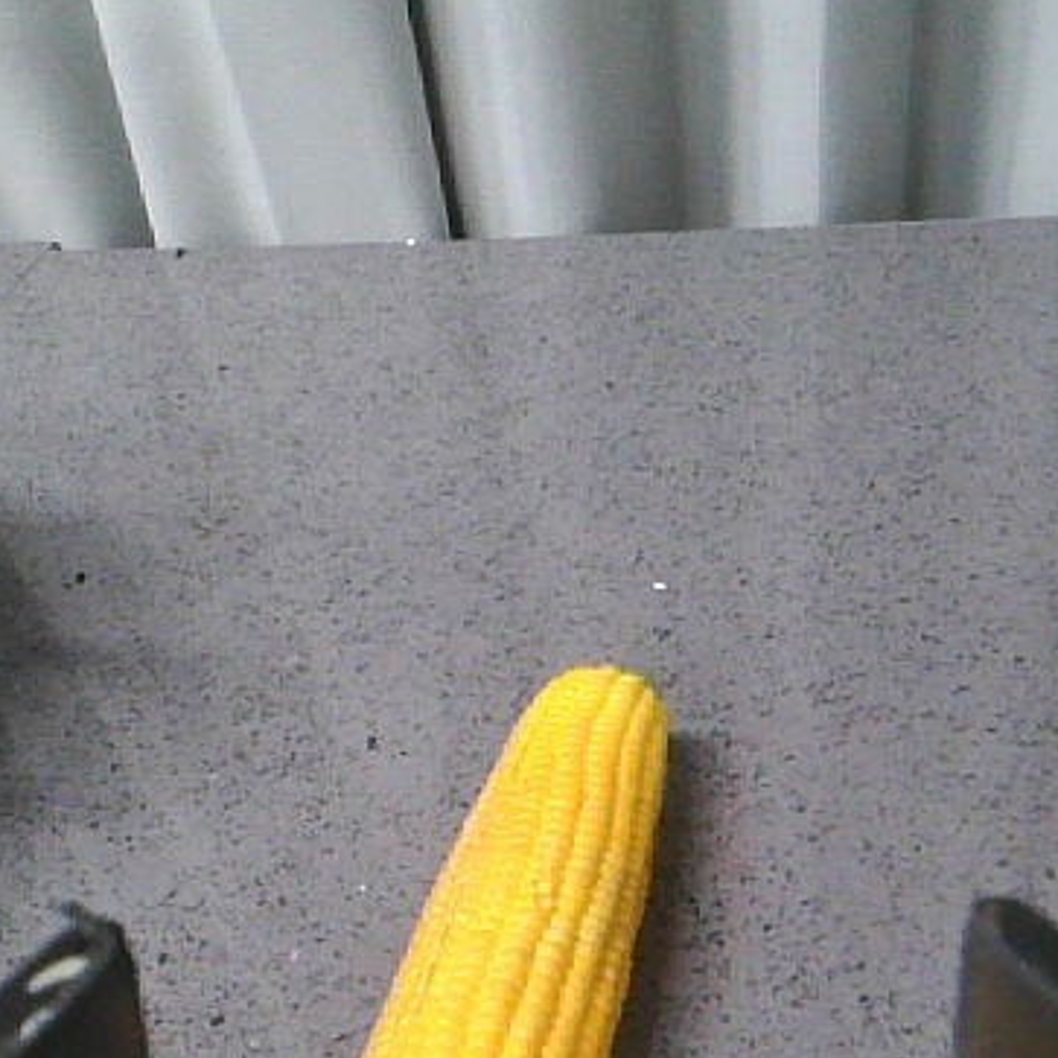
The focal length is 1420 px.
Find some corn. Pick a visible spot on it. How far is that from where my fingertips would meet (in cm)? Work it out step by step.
Where the fingertips would meet: at (547, 1006), depth ~ 11.7 cm
Corn: at (514, 957), depth ~ 30.5 cm
Forward = object depth - fingertip depth = 30.5 - 11.7 = 18.8 cm
Right of the fingertips ~ -0.6 cm
Down from the fingertips ~ 4.0 cm
Distance = sqrt(forward**2 + right**2 + down**2) = sqrt(18.8**2 + (-0.6)**2 + 4.0**2) = 19.2 cm
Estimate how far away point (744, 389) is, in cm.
54.8
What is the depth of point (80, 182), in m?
0.704
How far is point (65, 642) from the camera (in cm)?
48.0
